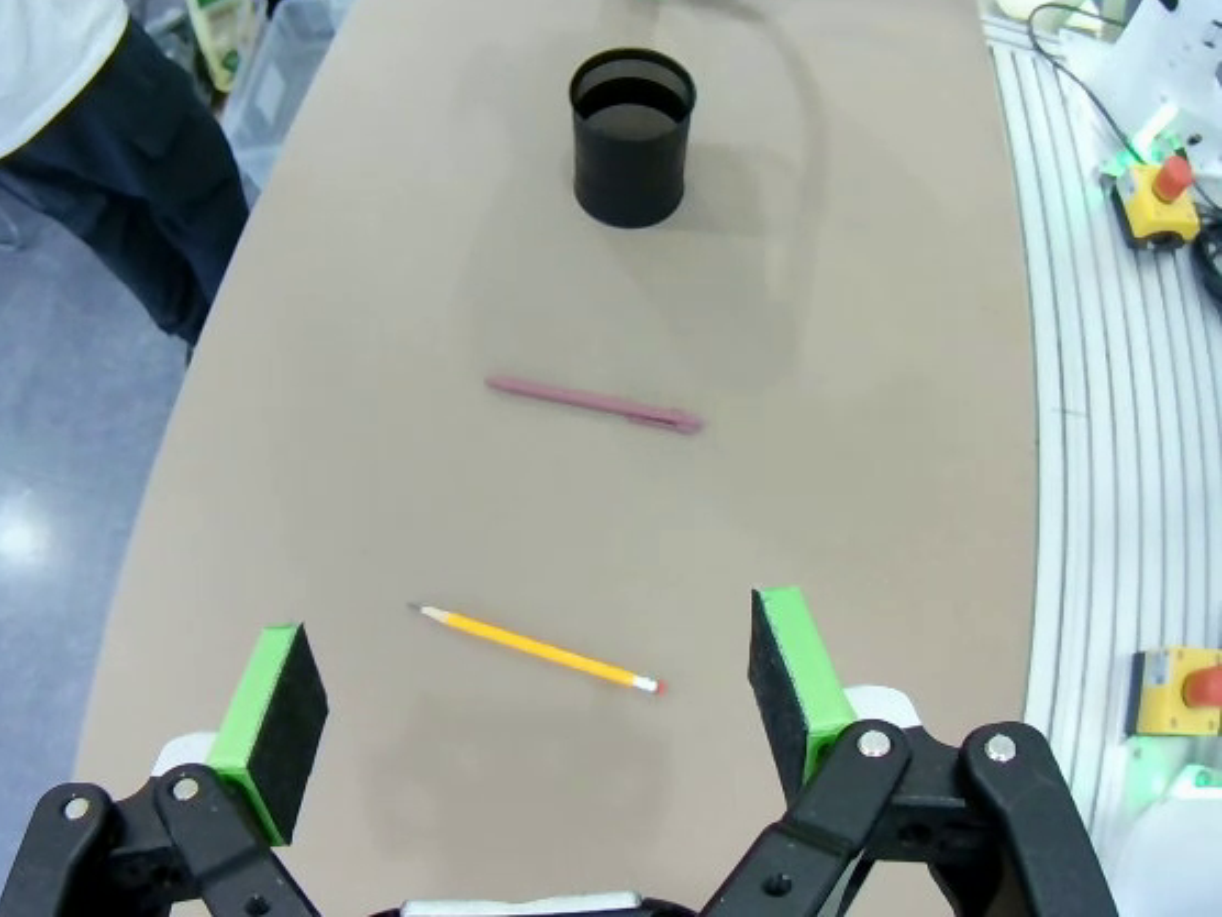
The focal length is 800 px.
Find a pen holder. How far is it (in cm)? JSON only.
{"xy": [634, 97], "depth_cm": 52.1}
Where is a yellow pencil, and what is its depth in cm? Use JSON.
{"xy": [447, 619], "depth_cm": 46.8}
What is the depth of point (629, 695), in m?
0.446
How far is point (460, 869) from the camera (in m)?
0.416
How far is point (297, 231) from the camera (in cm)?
58.7
